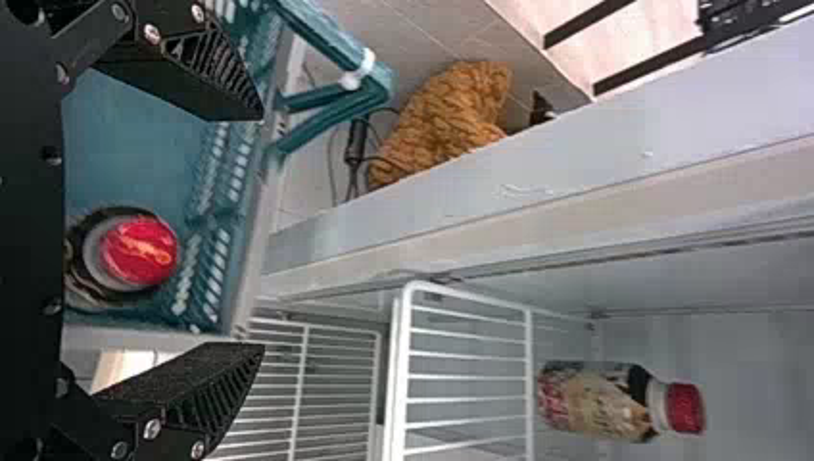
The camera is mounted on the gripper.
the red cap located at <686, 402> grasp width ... 3cm
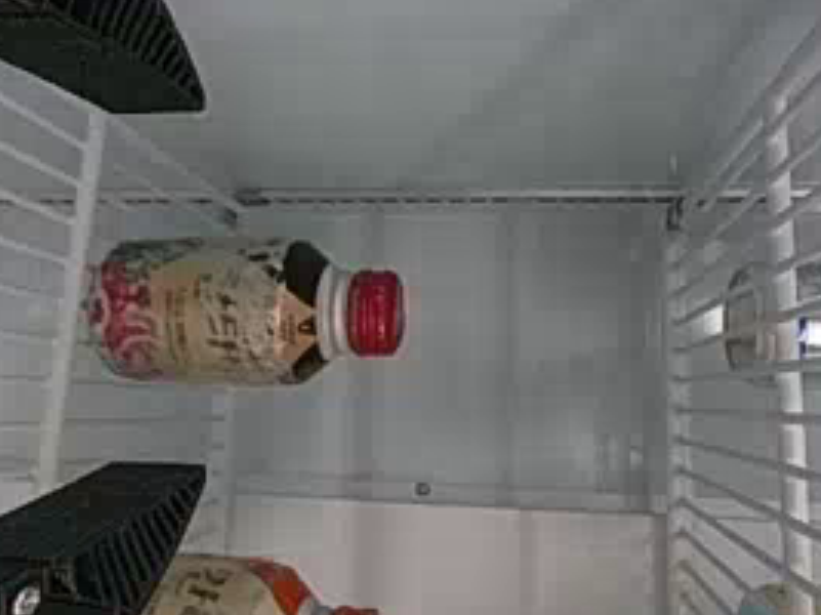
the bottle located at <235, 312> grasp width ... 6cm
